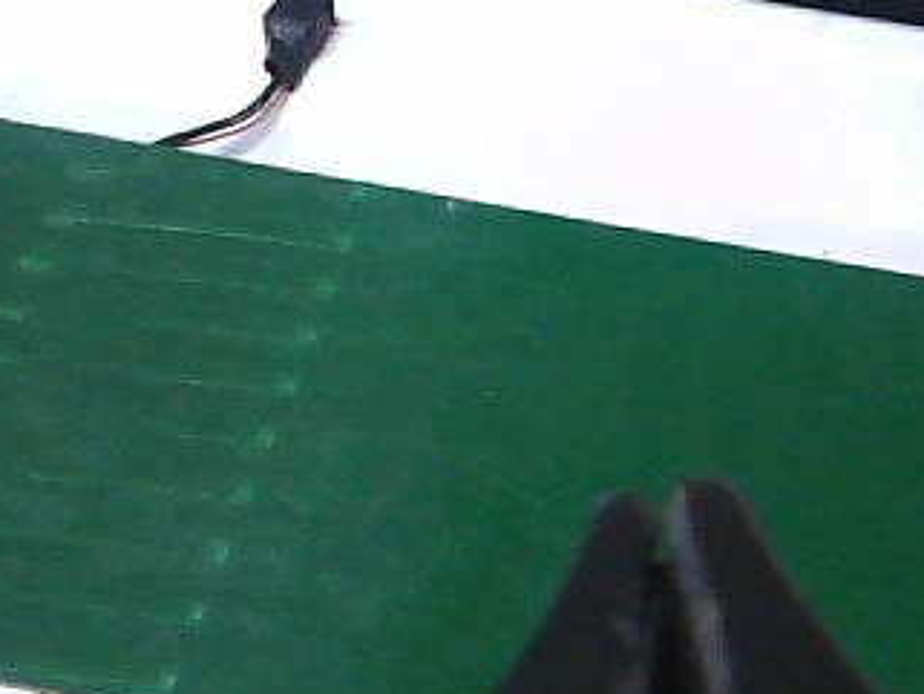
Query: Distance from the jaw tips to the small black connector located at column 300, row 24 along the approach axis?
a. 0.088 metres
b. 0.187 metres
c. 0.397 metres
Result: c. 0.397 metres
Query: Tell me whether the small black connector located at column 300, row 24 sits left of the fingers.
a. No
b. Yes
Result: b. Yes
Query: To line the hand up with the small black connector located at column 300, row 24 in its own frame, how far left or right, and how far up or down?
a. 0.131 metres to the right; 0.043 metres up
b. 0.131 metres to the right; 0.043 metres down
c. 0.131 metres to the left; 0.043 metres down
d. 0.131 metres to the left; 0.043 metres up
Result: c. 0.131 metres to the left; 0.043 metres down
